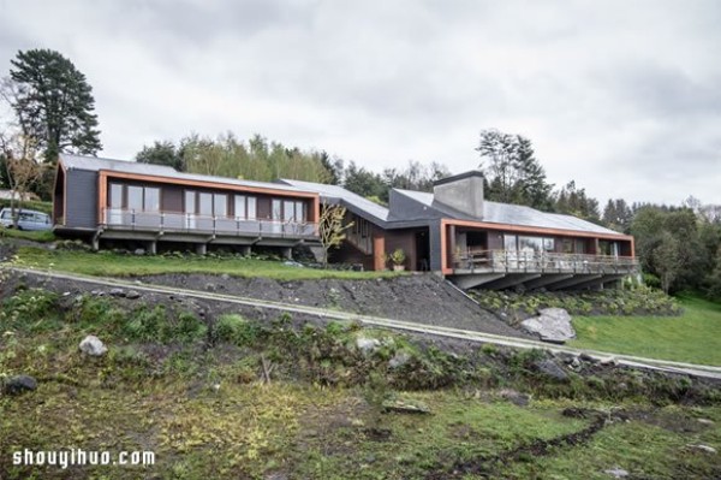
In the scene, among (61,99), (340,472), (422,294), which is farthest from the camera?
(61,99)

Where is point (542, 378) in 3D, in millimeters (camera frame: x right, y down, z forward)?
(4474, 3396, 11555)

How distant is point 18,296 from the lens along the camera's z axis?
11.7 m

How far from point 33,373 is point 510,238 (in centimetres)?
2550

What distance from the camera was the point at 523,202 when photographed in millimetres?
57719

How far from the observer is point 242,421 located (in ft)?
25.8

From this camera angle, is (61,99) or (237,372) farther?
(61,99)

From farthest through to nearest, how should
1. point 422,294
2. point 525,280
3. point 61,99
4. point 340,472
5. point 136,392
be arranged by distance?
point 61,99, point 525,280, point 422,294, point 136,392, point 340,472

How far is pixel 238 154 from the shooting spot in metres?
50.6

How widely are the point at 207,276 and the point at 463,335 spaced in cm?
992

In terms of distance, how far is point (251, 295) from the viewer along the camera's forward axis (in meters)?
17.0

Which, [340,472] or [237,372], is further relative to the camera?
[237,372]

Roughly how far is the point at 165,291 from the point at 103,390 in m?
5.00

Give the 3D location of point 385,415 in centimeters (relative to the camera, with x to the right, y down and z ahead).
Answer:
(45, 320, 858)

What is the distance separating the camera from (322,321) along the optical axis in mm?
12320

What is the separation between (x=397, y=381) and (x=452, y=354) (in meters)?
1.93

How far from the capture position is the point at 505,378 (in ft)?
37.6

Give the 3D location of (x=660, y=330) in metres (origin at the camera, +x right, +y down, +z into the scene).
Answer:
(15.96, 4.80, 25.03)

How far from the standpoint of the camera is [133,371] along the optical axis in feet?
31.0

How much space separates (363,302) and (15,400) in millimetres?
12406

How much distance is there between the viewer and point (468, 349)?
1209 centimetres

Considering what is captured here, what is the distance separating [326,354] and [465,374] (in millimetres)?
3313

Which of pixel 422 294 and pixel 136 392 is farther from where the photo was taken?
pixel 422 294
